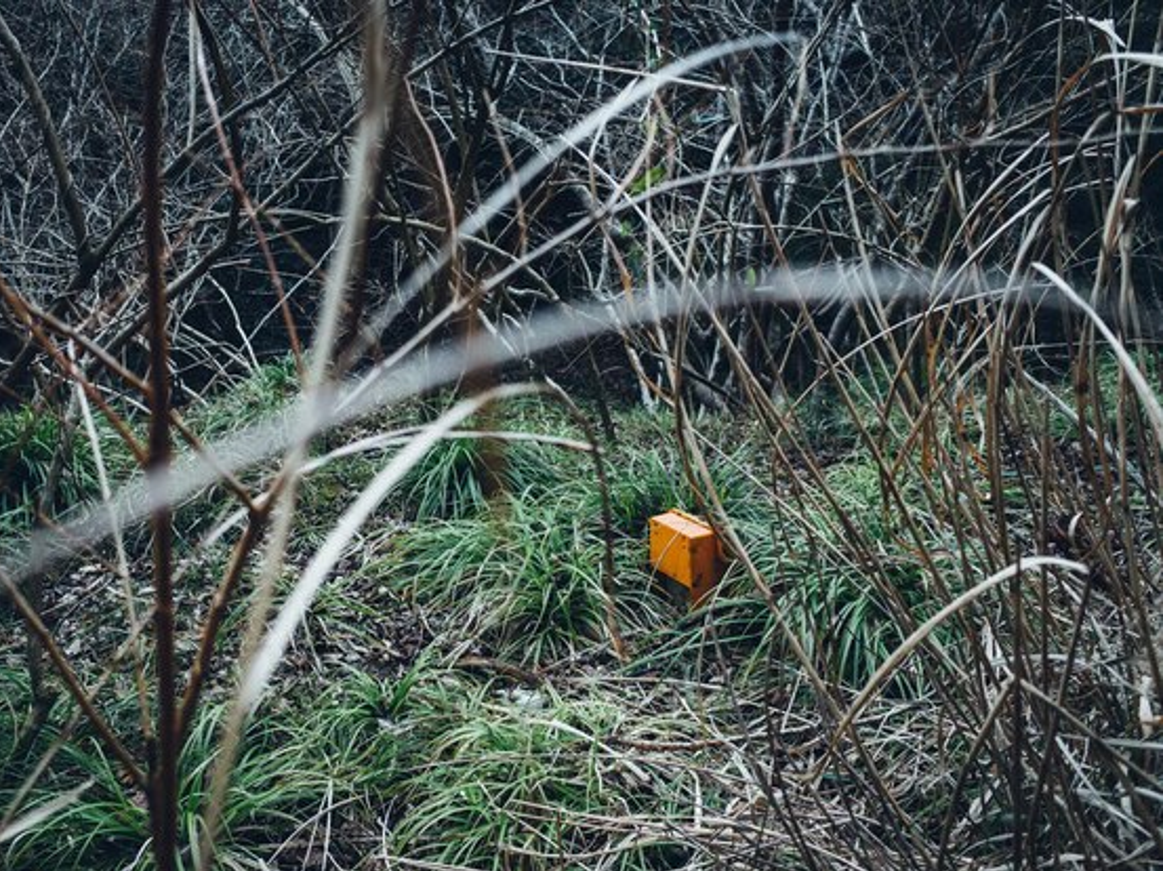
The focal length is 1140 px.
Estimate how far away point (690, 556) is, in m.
3.205
